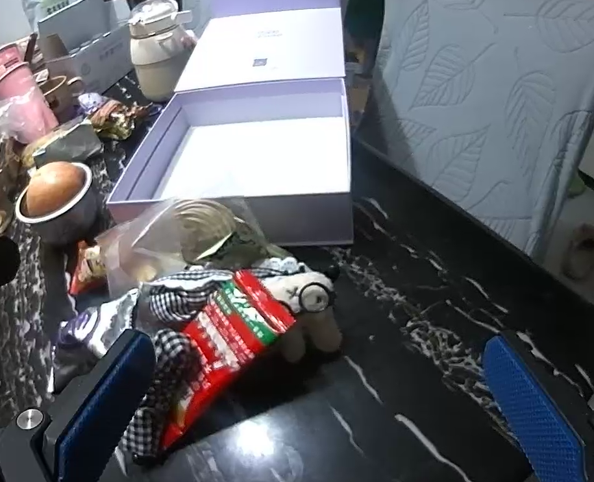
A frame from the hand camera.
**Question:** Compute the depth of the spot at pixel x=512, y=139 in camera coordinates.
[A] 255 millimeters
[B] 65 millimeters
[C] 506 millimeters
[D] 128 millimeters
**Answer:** [C] 506 millimeters

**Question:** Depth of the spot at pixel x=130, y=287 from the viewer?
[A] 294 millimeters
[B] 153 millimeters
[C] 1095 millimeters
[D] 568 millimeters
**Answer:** [A] 294 millimeters

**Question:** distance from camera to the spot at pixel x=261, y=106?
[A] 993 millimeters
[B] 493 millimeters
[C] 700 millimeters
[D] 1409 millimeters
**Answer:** [B] 493 millimeters

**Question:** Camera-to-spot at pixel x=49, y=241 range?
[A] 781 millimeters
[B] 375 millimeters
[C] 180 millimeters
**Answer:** [B] 375 millimeters

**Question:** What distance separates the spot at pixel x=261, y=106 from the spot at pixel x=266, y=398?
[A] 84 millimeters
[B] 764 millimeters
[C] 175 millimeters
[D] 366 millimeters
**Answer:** [D] 366 millimeters

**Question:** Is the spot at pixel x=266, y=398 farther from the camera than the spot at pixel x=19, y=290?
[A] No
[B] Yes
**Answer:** [A] No

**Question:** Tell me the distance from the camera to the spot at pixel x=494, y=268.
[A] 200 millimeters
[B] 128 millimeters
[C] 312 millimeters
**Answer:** [C] 312 millimeters

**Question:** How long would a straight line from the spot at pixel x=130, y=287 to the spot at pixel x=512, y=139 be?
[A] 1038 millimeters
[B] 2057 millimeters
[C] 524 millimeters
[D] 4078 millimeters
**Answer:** [C] 524 millimeters

